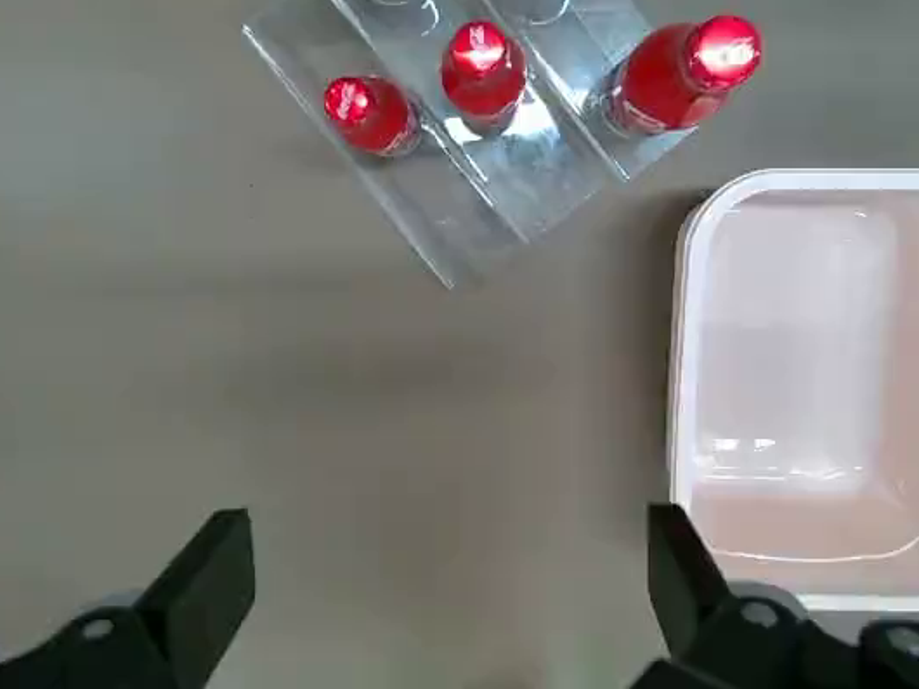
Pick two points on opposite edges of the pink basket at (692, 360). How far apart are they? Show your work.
Actual span ≈ 33.7 cm
Opposite edges: (834, 611), (858, 169)
Apparent span = √((858 − 834)² + (611 − 169)²) = 443 px
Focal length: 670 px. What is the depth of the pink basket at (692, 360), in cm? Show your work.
Depth = focal length × actual span / apparent span = 670 × 33.7 / 443 = 51.0 cm
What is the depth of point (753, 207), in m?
0.591
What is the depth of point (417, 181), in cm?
60.2
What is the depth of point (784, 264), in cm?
60.0
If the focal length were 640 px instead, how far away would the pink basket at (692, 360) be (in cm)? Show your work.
Depth = focal length × actual span / apparent span = 640 × 33.7 / 443 = 48.7 cm
